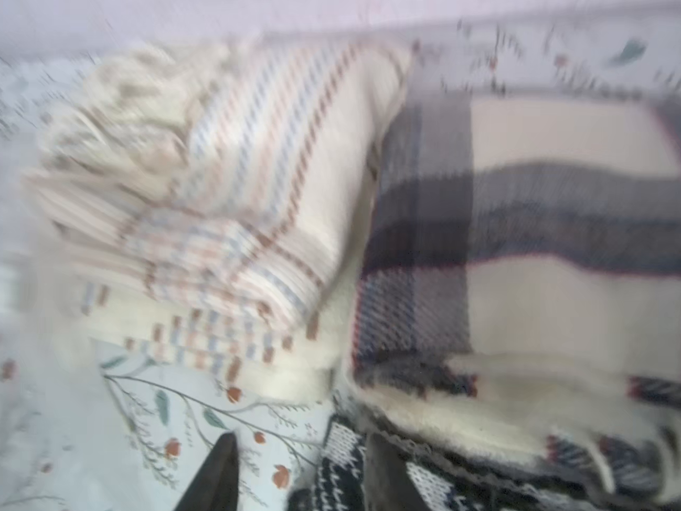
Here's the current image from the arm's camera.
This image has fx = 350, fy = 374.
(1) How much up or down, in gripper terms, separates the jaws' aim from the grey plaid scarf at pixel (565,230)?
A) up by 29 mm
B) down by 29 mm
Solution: A
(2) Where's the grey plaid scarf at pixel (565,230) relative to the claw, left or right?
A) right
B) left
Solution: A
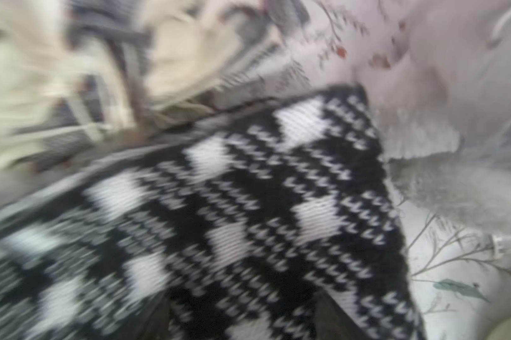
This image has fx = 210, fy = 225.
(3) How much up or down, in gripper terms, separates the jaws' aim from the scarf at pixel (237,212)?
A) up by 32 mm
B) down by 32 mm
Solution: A
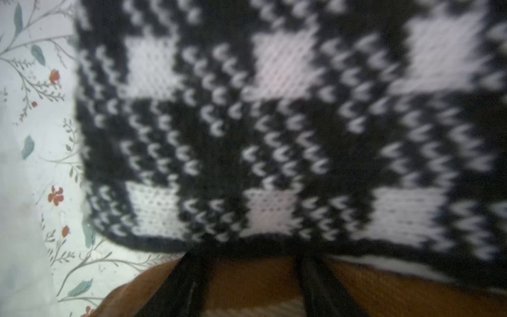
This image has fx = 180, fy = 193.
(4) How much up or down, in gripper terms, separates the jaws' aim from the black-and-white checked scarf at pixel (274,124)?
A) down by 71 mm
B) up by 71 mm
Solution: B
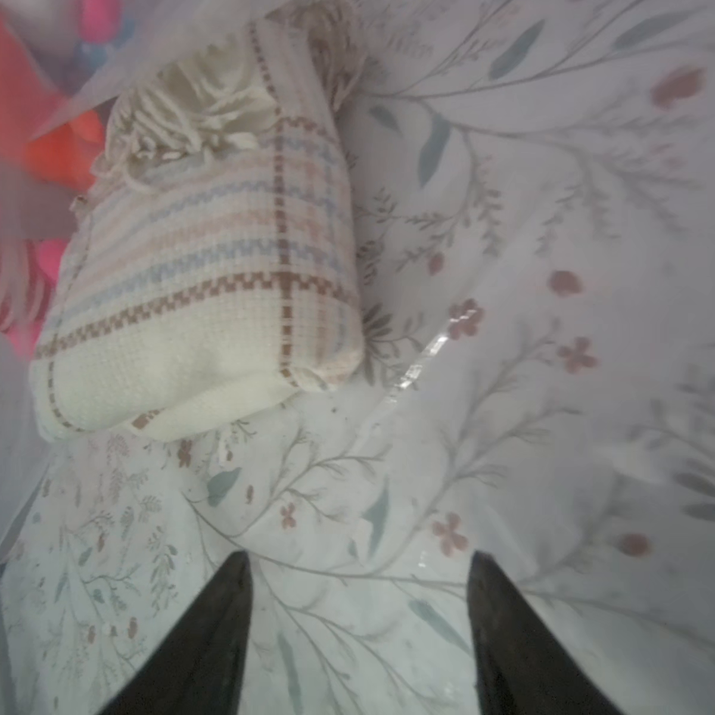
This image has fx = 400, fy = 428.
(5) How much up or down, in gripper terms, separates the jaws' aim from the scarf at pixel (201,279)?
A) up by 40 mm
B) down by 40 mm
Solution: A
